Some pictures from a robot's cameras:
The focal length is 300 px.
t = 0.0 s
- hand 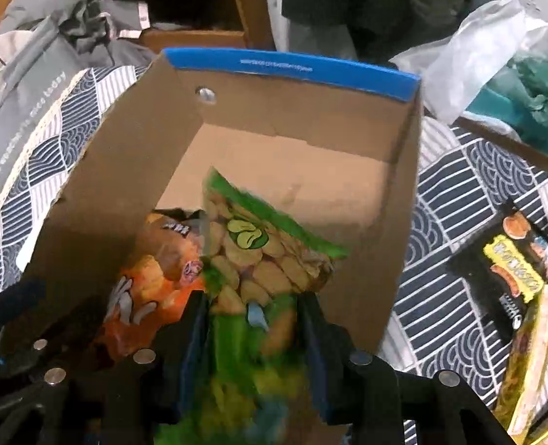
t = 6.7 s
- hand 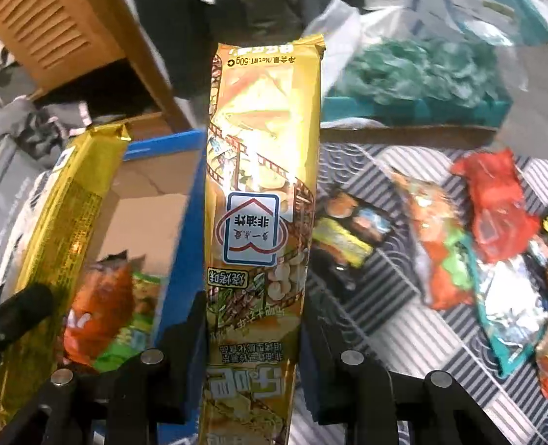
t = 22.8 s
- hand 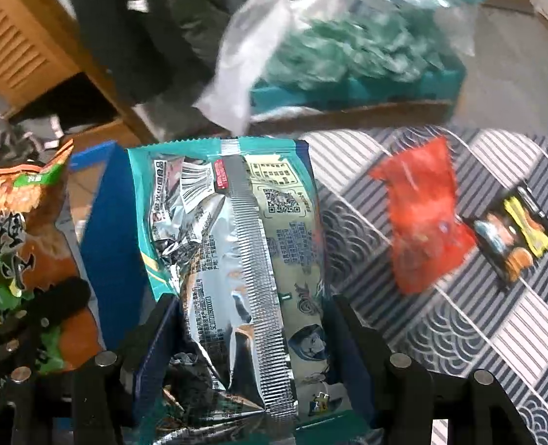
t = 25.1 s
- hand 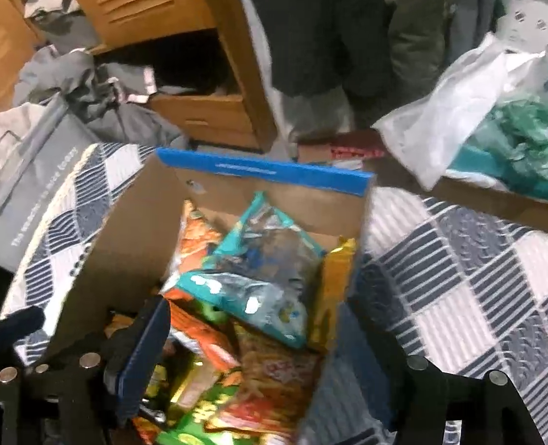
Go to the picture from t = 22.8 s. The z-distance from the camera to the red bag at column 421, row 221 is 25cm.
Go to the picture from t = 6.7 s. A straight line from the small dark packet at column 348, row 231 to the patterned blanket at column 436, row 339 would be 15cm long.
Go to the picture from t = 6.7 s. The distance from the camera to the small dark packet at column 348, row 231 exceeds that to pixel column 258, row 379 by 20cm.
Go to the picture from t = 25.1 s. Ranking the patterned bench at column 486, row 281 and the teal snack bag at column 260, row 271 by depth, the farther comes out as the patterned bench.
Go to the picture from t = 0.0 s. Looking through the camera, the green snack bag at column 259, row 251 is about 12cm away.
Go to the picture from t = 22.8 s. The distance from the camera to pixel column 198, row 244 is 11cm.
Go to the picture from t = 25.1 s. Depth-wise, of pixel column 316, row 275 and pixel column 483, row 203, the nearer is pixel column 316, row 275.
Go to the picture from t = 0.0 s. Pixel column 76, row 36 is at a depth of 55cm.
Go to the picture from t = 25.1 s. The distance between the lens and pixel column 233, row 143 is 86cm.
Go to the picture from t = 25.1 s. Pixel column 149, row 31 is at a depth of 57cm.
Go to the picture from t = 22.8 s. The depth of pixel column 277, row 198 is 12cm.
